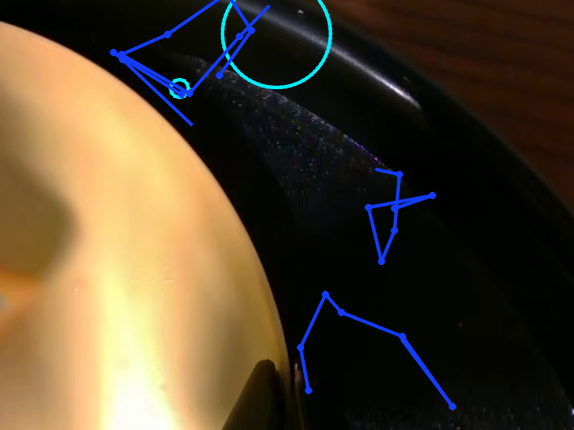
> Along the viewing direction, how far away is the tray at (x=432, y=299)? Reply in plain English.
Roughly 11.5 centimeters.
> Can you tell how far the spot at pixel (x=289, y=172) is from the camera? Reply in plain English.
11.8 centimeters or so.
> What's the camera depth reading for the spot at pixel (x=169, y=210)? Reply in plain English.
The spot at pixel (x=169, y=210) sits about 10.8 centimeters away.
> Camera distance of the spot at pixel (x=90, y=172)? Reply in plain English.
The depth is 10.8 centimeters.
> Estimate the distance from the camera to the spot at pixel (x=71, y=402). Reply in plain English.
Depth: 10.5 centimeters.
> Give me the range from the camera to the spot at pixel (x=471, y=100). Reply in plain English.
12.3 centimeters or so.
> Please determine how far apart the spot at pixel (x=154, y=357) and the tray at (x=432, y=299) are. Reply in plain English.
Looks like 6.9 centimeters.
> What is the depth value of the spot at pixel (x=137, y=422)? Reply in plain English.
Depth: 10.3 centimeters.
